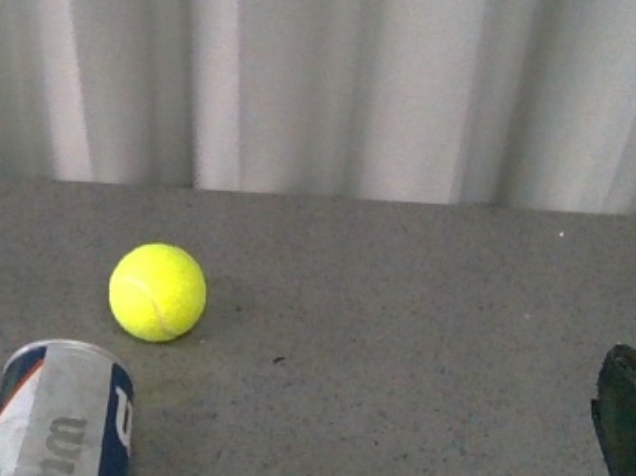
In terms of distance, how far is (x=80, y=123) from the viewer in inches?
26.13

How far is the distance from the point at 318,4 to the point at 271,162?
15.5 cm

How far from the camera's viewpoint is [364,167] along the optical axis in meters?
0.730

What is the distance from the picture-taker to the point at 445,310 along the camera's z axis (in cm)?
58.4

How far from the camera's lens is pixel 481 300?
59.8 cm

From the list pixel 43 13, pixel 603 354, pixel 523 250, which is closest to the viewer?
pixel 603 354

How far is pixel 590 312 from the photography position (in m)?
0.601

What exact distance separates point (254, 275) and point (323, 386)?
131 millimetres

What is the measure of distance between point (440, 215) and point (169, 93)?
278mm

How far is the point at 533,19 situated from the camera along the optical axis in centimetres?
66.4

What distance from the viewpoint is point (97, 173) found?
27.43 inches

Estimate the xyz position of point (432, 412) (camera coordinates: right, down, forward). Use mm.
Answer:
(71, 110, 492)

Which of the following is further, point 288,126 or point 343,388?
point 288,126

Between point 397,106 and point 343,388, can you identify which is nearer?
point 343,388

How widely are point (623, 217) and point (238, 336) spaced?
40.2cm

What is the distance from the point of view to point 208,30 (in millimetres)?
620

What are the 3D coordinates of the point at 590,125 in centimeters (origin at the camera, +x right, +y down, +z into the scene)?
(24.2, -10.3, 69.4)

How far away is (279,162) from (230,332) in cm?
22.7

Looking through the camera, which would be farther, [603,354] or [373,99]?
[373,99]

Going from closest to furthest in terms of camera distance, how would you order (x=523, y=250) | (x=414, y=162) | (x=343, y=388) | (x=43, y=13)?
(x=343, y=388) < (x=43, y=13) < (x=523, y=250) < (x=414, y=162)

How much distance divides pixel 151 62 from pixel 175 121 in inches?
2.49

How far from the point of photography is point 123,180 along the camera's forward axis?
71.8cm

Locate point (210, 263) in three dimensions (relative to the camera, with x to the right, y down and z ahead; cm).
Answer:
(-8.9, 2.1, 60.5)
